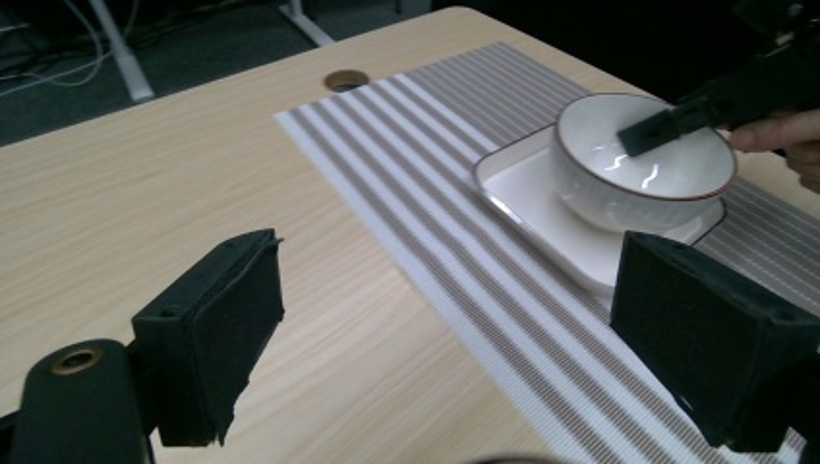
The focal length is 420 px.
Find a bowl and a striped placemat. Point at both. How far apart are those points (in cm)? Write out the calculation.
Bowl: at (637, 198), depth ≈ 25.2 cm
Striped placemat: at (397, 136), depth ≈ 38.8 cm
Gap in the image plane ≈ 16.4 cm
Depth gap = 38.8 − 25.2 = 13.6 cm
Total distance = √(gap in the image plane² + depth gap²) = √(16.4² + 13.6²) = 21.3 cm
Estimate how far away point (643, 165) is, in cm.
32.1
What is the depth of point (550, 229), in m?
0.316
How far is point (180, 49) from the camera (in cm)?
175.3
